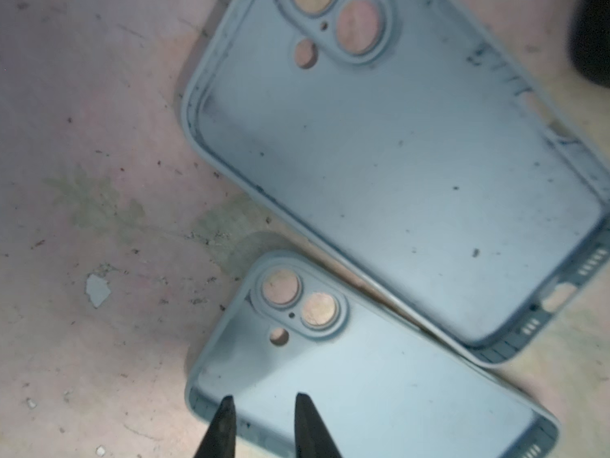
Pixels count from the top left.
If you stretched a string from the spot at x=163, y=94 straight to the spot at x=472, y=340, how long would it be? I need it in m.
0.15

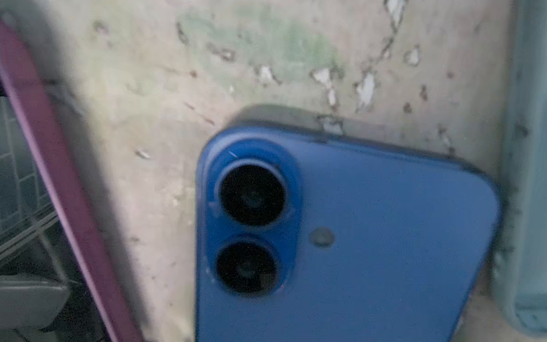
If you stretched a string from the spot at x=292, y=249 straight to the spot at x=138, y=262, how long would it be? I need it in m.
0.05

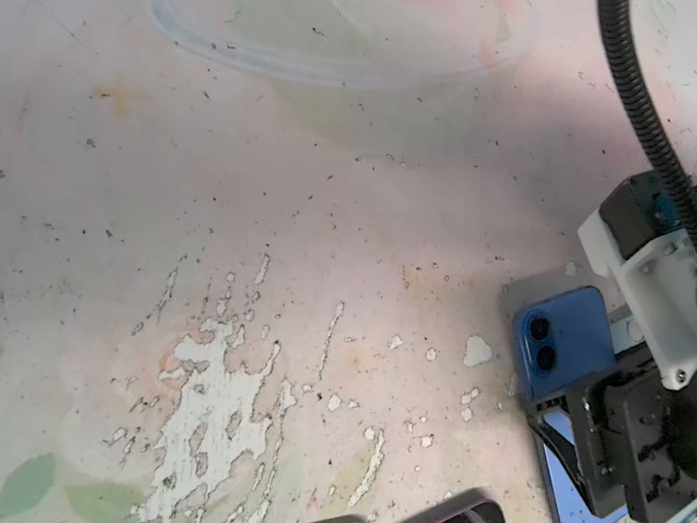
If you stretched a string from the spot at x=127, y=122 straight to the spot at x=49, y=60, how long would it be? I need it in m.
0.04

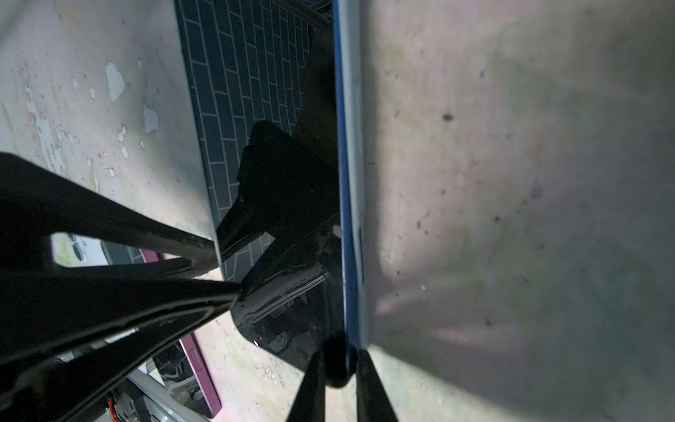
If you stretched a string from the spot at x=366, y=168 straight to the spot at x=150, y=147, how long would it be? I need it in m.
0.13

